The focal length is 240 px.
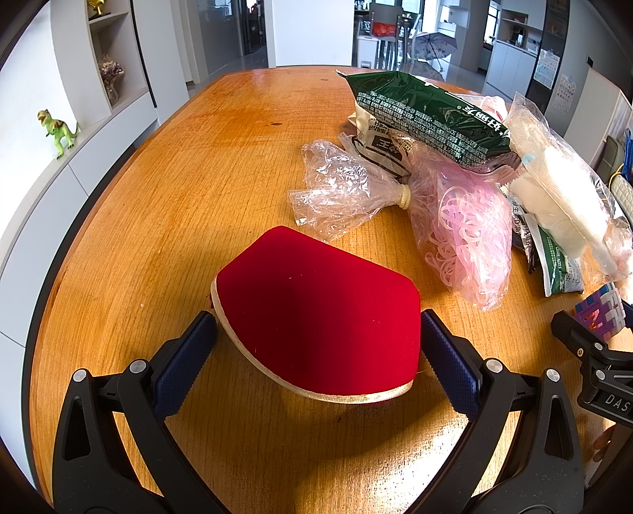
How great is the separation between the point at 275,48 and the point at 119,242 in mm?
2460

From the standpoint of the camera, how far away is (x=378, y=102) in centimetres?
10.7

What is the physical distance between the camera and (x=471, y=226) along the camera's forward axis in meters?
0.096

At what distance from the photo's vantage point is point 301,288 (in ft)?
0.288

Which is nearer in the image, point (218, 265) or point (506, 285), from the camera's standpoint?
point (506, 285)

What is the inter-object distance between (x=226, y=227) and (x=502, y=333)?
0.172 metres

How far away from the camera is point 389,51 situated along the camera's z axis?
2088 millimetres

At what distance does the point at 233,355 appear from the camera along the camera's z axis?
9.9cm

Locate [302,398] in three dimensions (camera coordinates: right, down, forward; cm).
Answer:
(-0.6, 6.0, 8.9)

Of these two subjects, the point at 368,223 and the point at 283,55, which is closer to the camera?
the point at 368,223

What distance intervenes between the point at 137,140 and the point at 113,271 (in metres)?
1.364

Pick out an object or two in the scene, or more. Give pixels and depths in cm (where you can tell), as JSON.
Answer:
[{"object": "red velvet pouch", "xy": [316, 308], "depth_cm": 8.4}, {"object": "green snack bag", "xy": [431, 115], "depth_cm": 9.4}, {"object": "round wooden table", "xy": [158, 206], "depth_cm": 15.5}, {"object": "crumpled clear bag", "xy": [336, 185]}]

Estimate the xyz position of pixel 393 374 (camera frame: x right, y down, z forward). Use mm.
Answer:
(25, 40, 72)

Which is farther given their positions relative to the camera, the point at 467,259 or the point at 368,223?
the point at 368,223

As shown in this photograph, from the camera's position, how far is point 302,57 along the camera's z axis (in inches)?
69.09

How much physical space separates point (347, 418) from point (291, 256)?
2.81 inches

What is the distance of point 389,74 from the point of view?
9.8 cm

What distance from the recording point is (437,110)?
9.1 cm
